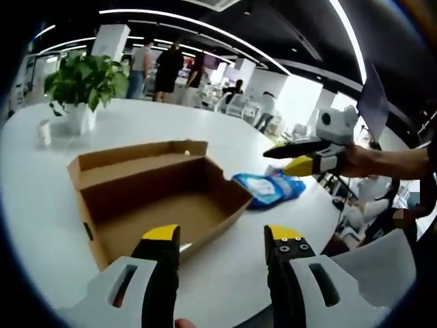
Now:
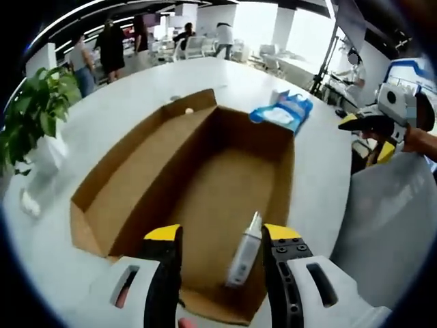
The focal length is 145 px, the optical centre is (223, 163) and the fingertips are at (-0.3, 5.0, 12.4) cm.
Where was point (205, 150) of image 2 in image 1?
[181, 185]
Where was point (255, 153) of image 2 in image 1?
[220, 207]
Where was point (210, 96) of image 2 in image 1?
[204, 147]
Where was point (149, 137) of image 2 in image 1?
[150, 157]
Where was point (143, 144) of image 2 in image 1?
[144, 158]
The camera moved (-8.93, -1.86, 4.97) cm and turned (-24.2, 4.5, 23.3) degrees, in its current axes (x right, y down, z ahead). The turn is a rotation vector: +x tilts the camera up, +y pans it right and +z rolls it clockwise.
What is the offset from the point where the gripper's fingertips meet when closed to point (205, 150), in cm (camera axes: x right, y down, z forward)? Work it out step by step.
In image 1: (181, 185)
Lens distortion: small
Corrected for the turn = (181, 185) rotated by (24.2, -4.5, -23.3) degrees = (168, 142)
Parallax in x = 168 − 205 = -37 px
Pixels from centre = 168 − 223 = -55 px
Depth = (focal length × move right − pixels from centre × move ahead) ÷ parallax = (145 × (-8.93) − (-55) × 4.97) ÷ (-37) = (-1294.85 − (-273.35)) ÷ (-37) = -1021.5 ÷ (-37) = 27.6 cm
Right of the camera = (x − centre x) × depth ÷ focal length = (205 − 223) × 27.6 ÷ 145 = -3.4 cm
Down from the camera = (y − centre y) × depth ÷ focal length = (150 − 163) × 27.6 ÷ 145 = -2.5 cm
Offset = (right, down, depth) − fingertips = (-3.4, -2.5, 27.6) − (-0.3, 5.0, 12.4) = (-3.1, -7.5, 15.2) cm
Between the fingers? no
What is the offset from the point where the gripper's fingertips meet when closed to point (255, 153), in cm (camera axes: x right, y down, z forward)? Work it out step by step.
In image 1: (220, 207)
Lens distortion: small
Corrected for the turn = (220, 207) rotated by (24.2, -4.5, -23.3) degrees = (214, 146)
Parallax in x = 214 − 255 = -41 px
Pixels from centre = 214 − 223 = -9 px
Depth = (focal length × move right − pixels from centre × move ahead) ÷ parallax = (145 × (-8.93) − (-9) × 4.97) ÷ (-41) = (-1294.85 − (-44.73)) ÷ (-41) = -1250.12 ÷ (-41) = 30.5 cm
Right of the camera = (x − centre x) × depth ÷ focal length = (255 − 223) × 30.5 ÷ 145 = 6.7 cm
Down from the camera = (y − centre y) × depth ÷ focal length = (153 − 163) × 30.5 ÷ 145 = -2.1 cm
Offset = (right, down, depth) − fingertips = (6.7, -2.1, 30.5) − (-0.3, 5.0, 12.4) = (7.0, -7.1, 18.1) cm
Between the fingers? no
